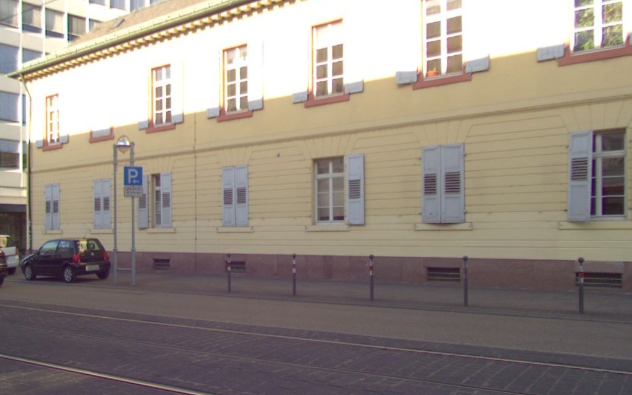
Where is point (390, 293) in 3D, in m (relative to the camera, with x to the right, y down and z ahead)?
(1.75, 2.26, 14.82)

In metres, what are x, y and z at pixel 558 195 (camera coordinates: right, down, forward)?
(5.61, -0.01, 15.26)

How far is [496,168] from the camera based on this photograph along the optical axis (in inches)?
629

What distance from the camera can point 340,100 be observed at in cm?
1816

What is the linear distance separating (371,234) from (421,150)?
8.77 ft

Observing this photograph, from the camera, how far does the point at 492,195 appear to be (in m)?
16.0

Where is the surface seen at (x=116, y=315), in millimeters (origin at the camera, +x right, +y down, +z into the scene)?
(-3605, 2070, 10249)

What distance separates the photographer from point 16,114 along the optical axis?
38.9 metres

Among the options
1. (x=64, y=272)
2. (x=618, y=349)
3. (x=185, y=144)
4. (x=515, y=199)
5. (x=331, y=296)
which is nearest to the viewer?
(x=618, y=349)

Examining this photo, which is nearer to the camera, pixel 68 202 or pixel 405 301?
pixel 405 301

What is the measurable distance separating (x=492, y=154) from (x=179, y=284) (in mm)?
9409

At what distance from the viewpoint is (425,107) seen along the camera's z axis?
16.9 meters

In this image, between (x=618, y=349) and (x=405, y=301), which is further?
(x=405, y=301)

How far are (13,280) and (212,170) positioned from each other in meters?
7.55

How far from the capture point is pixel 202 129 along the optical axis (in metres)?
20.9

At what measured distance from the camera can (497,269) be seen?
51.9 ft

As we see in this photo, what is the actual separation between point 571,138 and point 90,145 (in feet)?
58.0

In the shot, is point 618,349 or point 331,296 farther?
point 331,296

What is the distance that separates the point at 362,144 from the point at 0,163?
30277mm

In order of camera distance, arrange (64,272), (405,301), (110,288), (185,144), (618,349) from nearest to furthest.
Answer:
(618,349)
(405,301)
(110,288)
(64,272)
(185,144)

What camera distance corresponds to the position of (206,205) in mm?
20646

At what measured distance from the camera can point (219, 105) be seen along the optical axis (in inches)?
808

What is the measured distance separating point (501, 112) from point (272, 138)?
6.81 meters
